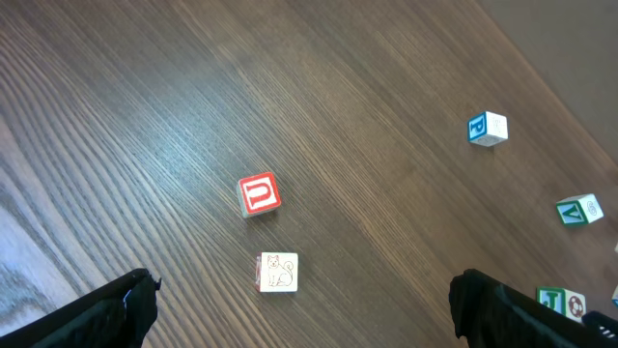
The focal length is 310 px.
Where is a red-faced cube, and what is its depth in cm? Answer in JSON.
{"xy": [256, 188], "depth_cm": 26.2}
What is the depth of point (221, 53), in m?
0.32
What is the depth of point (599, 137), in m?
0.46
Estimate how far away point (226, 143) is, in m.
0.29
